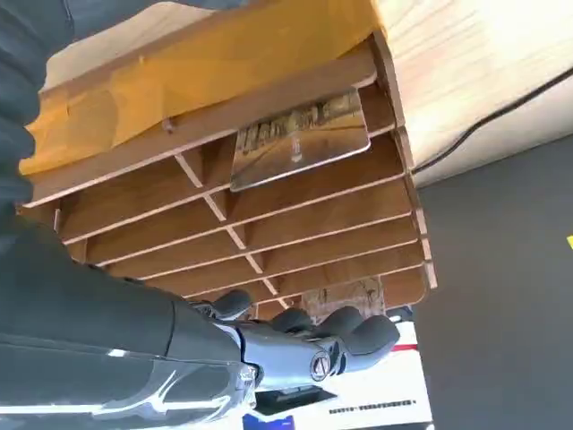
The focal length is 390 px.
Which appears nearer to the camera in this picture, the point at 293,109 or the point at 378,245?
the point at 293,109

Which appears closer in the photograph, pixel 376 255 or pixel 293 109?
pixel 293 109

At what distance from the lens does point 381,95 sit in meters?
0.184

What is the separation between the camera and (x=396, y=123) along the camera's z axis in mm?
177

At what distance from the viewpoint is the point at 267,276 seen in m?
0.253

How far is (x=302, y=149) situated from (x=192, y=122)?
66 millimetres

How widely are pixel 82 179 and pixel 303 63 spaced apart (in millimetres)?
126

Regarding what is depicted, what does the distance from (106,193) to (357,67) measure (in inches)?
6.27

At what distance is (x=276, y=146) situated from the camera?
0.523ft

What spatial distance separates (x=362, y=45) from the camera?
171mm

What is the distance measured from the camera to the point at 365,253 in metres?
0.240

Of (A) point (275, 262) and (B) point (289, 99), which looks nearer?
(B) point (289, 99)

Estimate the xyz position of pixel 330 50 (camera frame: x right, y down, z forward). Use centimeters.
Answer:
(2.0, -7.4, 17.5)

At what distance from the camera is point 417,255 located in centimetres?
24.9

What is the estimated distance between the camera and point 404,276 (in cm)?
27.4

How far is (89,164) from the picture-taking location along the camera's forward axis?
0.204 metres

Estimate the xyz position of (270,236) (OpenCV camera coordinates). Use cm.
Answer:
(-0.9, 1.3, 23.6)

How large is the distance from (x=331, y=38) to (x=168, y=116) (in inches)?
3.42

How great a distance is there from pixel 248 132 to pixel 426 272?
159 millimetres

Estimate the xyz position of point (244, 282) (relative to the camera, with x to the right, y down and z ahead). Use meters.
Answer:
(-0.027, 0.045, 0.257)
